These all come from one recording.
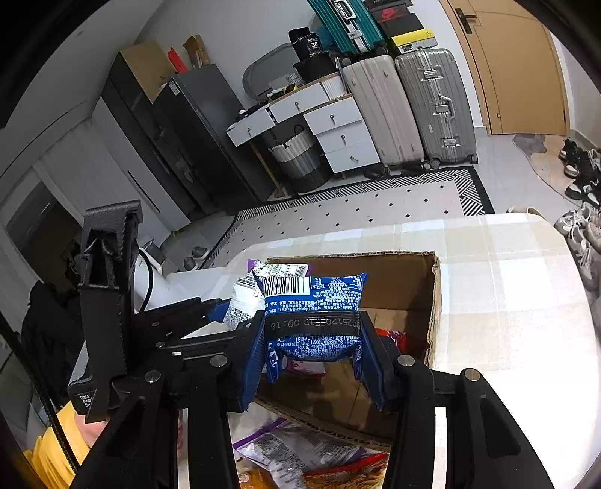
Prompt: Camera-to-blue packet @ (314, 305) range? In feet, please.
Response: 0.4 ft

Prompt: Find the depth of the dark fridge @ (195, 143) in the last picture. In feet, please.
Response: 6.0 ft

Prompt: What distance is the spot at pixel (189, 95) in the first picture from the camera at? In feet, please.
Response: 4.7 ft

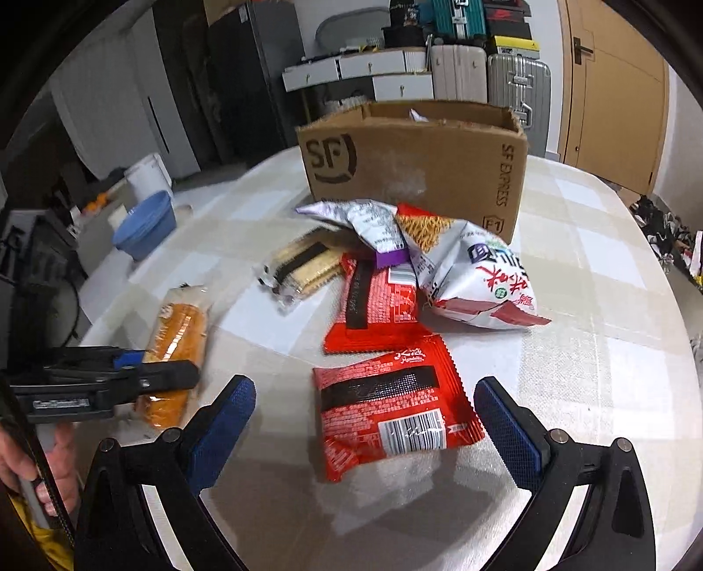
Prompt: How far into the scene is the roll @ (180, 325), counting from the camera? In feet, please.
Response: 0.5 ft

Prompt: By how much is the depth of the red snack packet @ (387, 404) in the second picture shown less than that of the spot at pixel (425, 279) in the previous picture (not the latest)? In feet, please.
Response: 0.3 ft

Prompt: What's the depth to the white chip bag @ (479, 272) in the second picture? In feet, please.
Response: 0.4 ft

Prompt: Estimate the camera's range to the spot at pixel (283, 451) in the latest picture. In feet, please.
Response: 0.5 ft

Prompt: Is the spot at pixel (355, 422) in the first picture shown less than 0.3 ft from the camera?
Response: no

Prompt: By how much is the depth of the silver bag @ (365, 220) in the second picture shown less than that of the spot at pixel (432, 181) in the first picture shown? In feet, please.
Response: 3.5 ft

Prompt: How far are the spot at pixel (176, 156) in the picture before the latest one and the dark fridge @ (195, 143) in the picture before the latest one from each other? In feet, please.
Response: 1.5 ft

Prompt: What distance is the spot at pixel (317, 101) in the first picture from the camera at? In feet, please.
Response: 4.2 ft

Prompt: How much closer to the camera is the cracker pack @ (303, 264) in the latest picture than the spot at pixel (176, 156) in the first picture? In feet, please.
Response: 6.1 ft

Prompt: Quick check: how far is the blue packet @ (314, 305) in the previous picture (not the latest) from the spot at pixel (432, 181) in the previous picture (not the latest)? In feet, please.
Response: 4.8 ft

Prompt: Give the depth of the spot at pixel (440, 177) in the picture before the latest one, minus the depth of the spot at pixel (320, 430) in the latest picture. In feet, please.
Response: 3.6 ft

